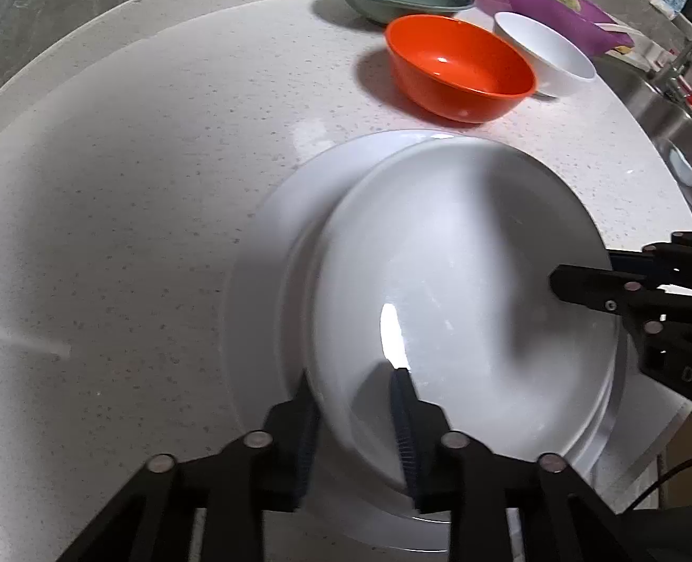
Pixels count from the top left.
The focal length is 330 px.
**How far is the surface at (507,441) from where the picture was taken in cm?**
12.1 cm

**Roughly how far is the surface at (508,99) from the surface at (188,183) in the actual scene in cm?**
19.3 cm

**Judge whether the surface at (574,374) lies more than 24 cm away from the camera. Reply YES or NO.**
NO

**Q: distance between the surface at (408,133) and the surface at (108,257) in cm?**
18.0 cm

